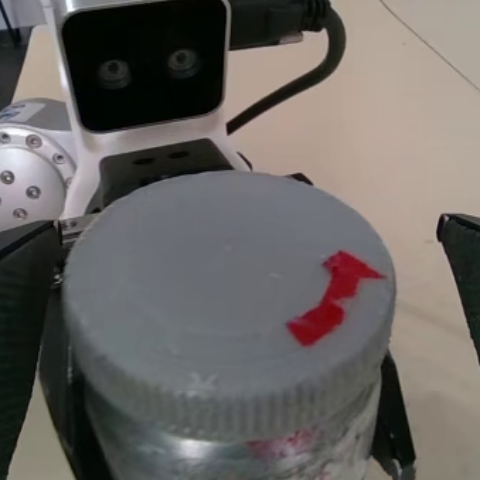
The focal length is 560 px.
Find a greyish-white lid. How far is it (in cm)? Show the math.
Location: (191, 275)
Opposite edges: (65, 306), (392, 306)
Span in the image = 392 − 65 = 327 px
True span ≈ 4.3 cm
Distance from the camera = focal length × true span ÷ span in the image = 560 × 4.3 ÷ 327 = 7.4 cm
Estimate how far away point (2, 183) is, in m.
0.22
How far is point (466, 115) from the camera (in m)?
0.42
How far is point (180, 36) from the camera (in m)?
0.14
